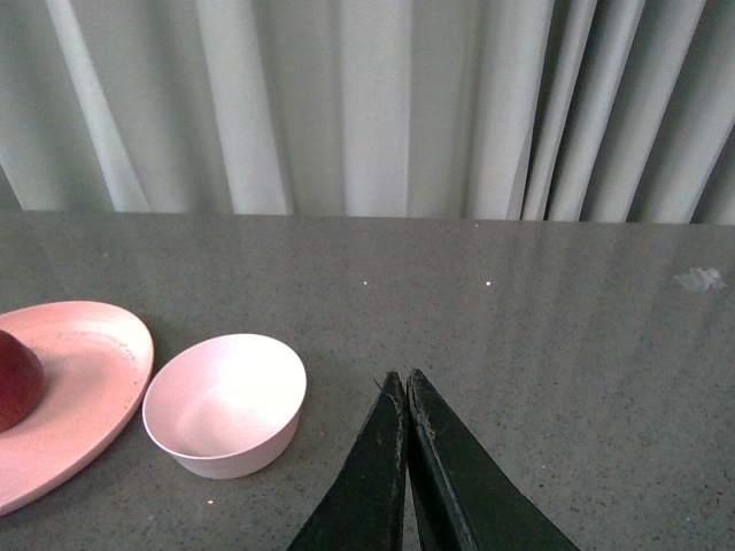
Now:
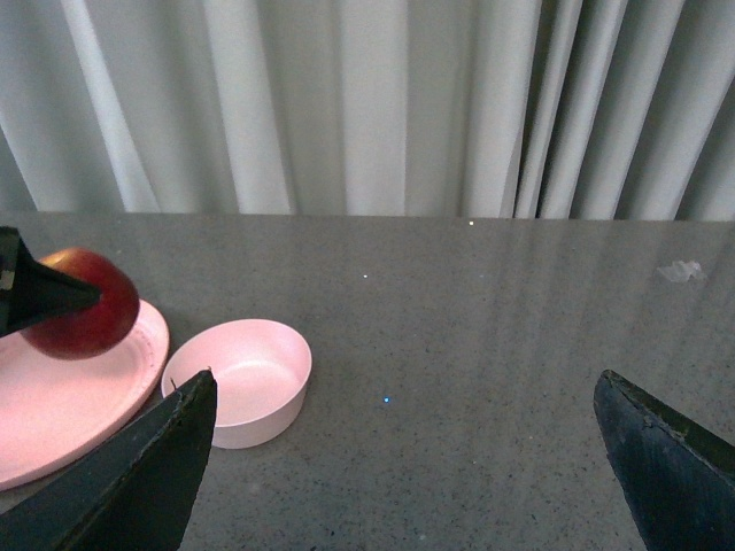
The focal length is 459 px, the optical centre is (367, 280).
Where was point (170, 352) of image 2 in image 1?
[155, 369]
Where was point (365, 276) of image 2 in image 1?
[365, 282]
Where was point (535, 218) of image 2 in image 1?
[544, 220]
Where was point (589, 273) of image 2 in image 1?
[602, 281]
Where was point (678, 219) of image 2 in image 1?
[694, 222]
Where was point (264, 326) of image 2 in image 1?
[256, 342]
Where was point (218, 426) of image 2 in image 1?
[206, 459]
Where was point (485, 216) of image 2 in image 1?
[491, 217]
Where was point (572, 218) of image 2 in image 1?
[583, 220]
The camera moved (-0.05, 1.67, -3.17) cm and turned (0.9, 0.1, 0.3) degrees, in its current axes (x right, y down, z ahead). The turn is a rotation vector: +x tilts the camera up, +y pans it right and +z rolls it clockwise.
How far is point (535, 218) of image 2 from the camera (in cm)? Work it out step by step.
In image 1: (544, 220)
Lens distortion: small
Corrected for the turn = (544, 220) rotated by (-0.9, -0.1, -0.3) degrees = (542, 226)
Shift in y = 226 - 218 = 8 px, too small to triangulate
Estimated depth ≈ 72.3 cm
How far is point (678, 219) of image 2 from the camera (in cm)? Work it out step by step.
In image 1: (694, 222)
Lens distortion: small
Corrected for the turn = (694, 222) rotated by (-0.9, -0.1, -0.3) degrees = (692, 228)
Shift in x = 692 - 678 = 14 px
Pixels from centre = 692 - 367 = 325 px
Depth = (focal length · move right - pixels from centre · move ahead) / shift = (459 · (-0.05) - 325 · (-3.17)) / 14 = (-22.95 - (-1030.25)) / 14 = 1007.3 / 14 = 72.0 cm
